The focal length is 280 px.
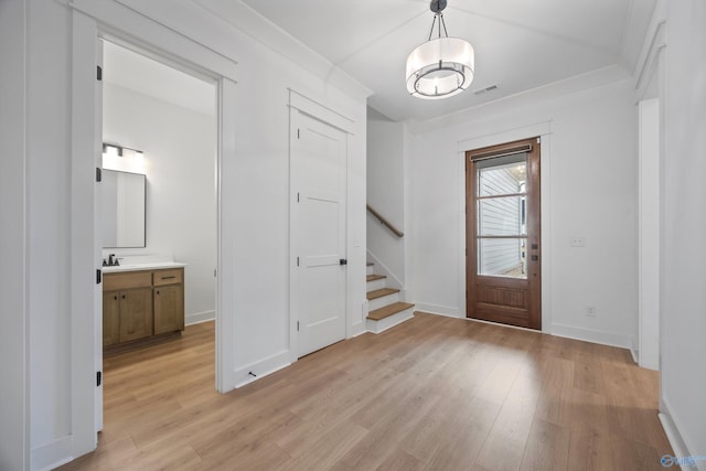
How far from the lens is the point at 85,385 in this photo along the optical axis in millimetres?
1537

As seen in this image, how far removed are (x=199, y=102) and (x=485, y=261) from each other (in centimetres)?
452

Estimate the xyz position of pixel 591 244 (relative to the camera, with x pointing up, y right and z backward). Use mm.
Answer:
(-101, 2740, -3168)

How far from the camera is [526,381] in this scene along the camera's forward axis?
2.29 m

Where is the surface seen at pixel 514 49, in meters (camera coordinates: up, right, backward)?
(1.81, 1.57, -2.68)

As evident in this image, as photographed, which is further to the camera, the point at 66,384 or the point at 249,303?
the point at 249,303

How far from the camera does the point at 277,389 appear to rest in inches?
85.6

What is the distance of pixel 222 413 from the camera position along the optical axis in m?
1.88

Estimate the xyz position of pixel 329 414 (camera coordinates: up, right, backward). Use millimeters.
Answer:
(-1210, -161, -1870)

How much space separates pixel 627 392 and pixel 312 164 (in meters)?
3.27

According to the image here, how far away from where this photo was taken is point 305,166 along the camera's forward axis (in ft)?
9.11

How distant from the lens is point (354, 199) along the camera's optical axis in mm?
3381

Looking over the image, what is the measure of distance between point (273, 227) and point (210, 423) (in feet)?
4.82

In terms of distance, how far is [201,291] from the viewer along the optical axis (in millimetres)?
3941

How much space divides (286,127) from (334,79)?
0.96m

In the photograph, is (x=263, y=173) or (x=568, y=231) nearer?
(x=263, y=173)

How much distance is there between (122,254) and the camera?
334cm

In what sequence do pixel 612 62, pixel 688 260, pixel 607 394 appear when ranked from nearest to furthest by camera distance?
1. pixel 688 260
2. pixel 607 394
3. pixel 612 62

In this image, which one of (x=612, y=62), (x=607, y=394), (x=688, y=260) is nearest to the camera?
(x=688, y=260)

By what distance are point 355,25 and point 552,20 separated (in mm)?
1649

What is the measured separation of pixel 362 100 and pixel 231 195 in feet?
7.24

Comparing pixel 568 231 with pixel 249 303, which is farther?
pixel 568 231

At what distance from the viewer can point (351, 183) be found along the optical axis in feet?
10.9
